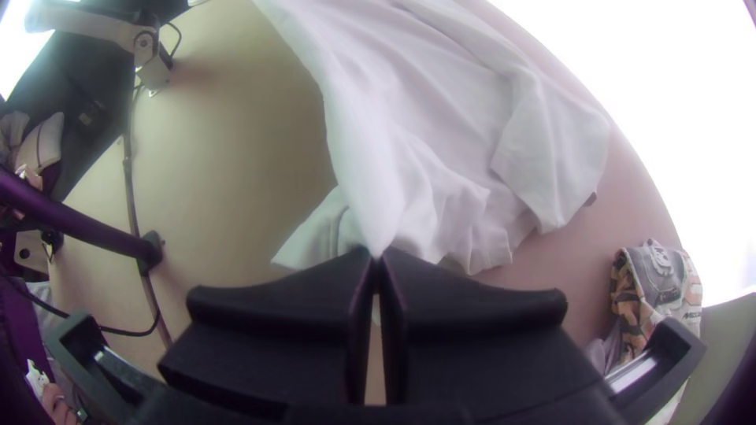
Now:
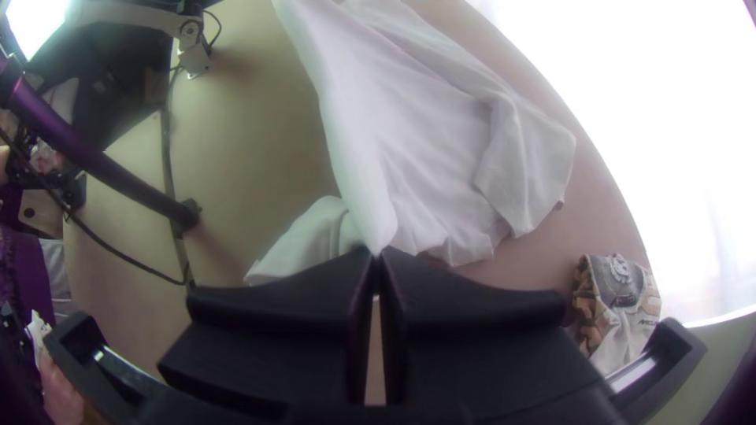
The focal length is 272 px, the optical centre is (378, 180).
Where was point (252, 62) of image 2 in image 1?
[213, 68]
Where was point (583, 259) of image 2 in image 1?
[620, 253]
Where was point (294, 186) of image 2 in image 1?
[262, 205]
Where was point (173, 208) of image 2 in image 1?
[135, 245]
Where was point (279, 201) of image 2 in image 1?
[245, 227]
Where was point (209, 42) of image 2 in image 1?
[170, 53]
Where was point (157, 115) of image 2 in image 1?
[121, 139]
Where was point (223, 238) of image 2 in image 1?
[189, 274]
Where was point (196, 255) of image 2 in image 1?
[163, 294]
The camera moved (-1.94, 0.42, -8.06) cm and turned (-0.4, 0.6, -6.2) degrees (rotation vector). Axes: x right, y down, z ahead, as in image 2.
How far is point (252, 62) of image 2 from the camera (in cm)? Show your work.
Match in image 1: (213, 68)
Lens distortion: too large to triangulate
Estimated depth ~ 44.8 cm
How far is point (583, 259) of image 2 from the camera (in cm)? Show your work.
Match in image 1: (620, 253)
Lens distortion: too large to triangulate
Estimated depth ~ 32.6 cm
